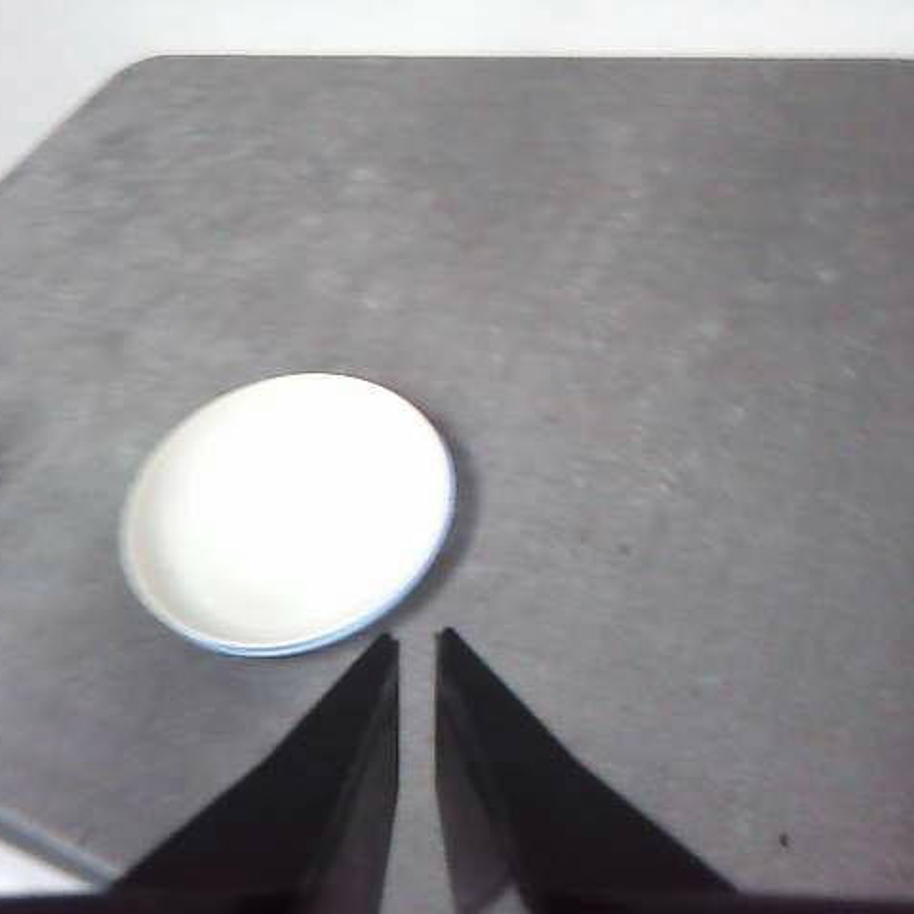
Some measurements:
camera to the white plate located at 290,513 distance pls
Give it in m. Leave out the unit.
0.549
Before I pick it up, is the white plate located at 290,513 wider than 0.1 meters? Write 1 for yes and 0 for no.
1
